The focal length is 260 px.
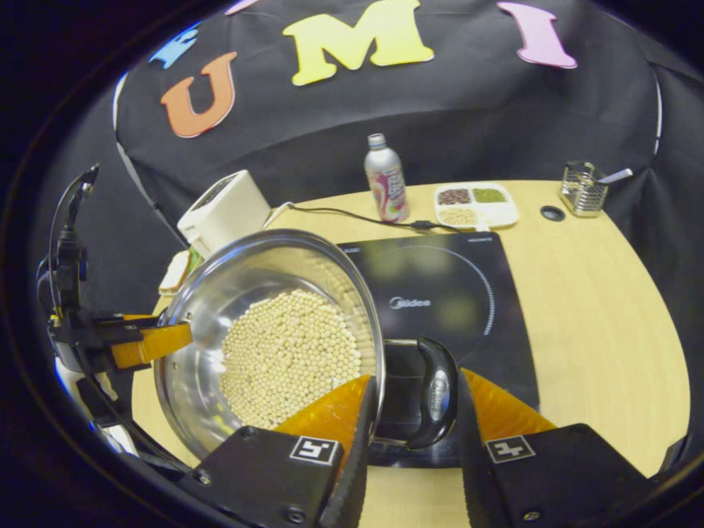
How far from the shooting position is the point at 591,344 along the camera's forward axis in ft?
0.65

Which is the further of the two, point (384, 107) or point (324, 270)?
point (384, 107)

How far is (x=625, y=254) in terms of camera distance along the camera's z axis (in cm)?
24.7

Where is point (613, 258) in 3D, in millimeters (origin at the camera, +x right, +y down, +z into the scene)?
(426, -18, 256)

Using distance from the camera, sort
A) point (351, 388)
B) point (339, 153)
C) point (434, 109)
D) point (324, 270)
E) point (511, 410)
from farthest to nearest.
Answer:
point (339, 153), point (434, 109), point (324, 270), point (351, 388), point (511, 410)

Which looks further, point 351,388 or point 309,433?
point 351,388

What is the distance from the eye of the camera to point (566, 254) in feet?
1.00

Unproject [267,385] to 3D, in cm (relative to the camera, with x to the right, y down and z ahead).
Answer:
(-9.1, 13.2, 22.0)

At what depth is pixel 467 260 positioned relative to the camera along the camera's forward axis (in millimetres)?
317

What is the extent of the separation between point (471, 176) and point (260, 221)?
59.7cm

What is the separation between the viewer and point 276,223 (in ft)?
2.21

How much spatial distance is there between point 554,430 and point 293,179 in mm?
836

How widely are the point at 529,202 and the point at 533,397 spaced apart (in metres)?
0.43

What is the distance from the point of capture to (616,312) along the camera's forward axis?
203mm

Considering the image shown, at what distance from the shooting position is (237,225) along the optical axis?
1.839 ft

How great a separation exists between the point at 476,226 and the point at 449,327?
9.54 inches

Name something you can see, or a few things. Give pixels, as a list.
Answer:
- black glass induction cooktop (456,294)

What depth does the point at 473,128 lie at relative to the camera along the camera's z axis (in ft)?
1.68
